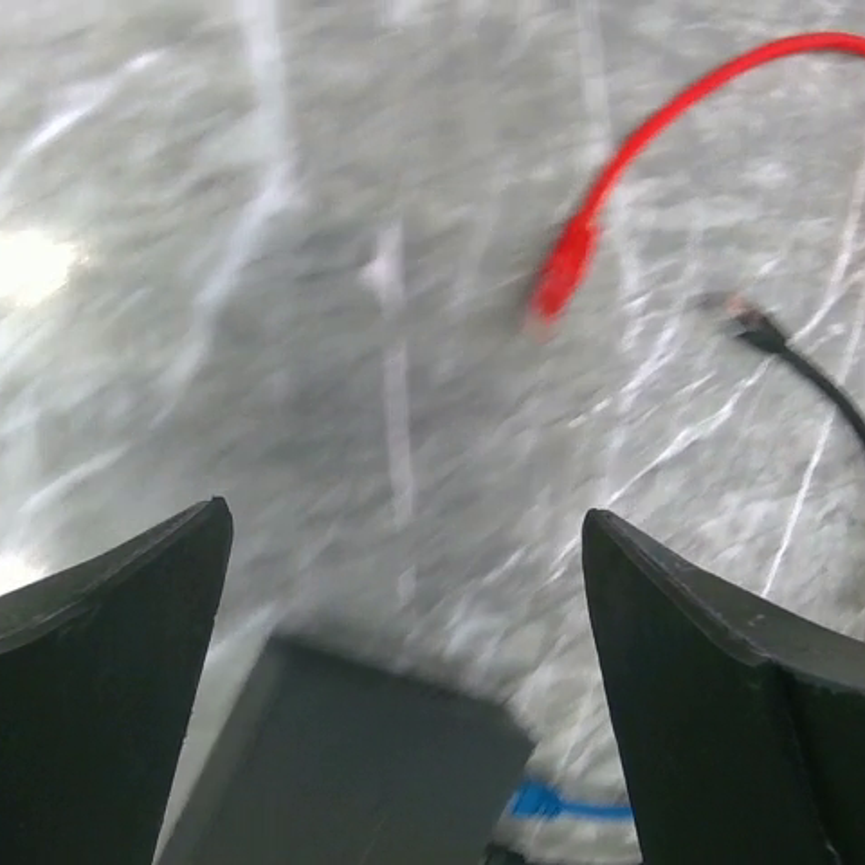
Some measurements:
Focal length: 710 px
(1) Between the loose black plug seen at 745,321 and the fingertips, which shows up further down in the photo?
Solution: The fingertips
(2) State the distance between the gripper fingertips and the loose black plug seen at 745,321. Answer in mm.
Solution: Approx. 195 millimeters
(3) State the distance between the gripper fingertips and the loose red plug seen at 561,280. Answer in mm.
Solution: Approx. 121 millimeters
